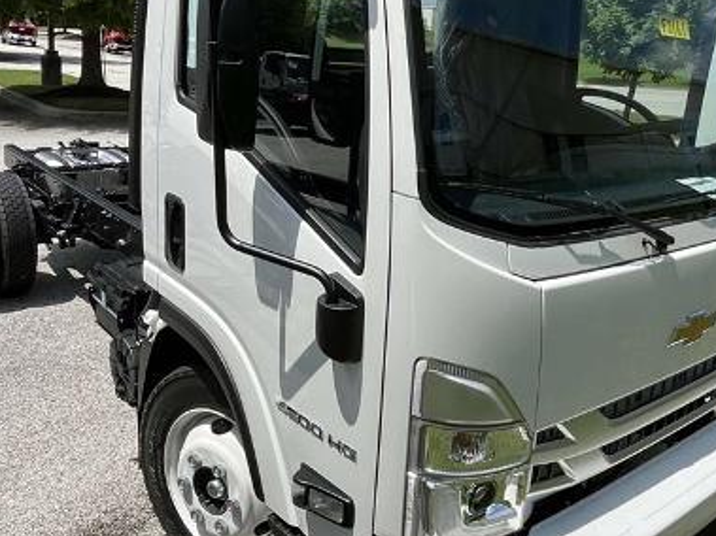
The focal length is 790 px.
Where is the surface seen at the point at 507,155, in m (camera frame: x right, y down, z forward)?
(0.39, -0.30, 2.04)

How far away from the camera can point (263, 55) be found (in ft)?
7.59

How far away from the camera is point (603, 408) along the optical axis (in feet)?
7.26

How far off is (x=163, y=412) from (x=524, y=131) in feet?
5.67

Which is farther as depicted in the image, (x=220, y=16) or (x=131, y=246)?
(x=131, y=246)

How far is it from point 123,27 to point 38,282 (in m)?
8.21

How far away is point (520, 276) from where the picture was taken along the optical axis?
6.27 feet

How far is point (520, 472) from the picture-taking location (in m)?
2.05

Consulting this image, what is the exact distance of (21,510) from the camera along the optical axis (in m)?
3.45

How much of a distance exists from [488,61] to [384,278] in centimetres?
64

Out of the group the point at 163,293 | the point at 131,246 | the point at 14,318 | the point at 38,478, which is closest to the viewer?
the point at 163,293

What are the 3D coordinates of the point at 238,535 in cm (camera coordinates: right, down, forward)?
(-39, 90, 278)

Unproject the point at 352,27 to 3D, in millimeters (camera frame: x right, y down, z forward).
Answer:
(-14, -626, 2030)

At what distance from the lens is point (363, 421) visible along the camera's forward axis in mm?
2063

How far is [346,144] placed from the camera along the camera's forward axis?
2.08 metres

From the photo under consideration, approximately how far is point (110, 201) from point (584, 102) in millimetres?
3493

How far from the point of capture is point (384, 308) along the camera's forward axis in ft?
6.42

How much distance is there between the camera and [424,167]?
1.87 m

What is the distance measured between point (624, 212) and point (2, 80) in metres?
21.1

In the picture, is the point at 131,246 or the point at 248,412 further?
the point at 131,246

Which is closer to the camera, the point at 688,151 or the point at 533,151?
the point at 533,151

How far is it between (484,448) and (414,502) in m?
0.22

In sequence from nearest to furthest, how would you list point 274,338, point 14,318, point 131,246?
1. point 274,338
2. point 131,246
3. point 14,318
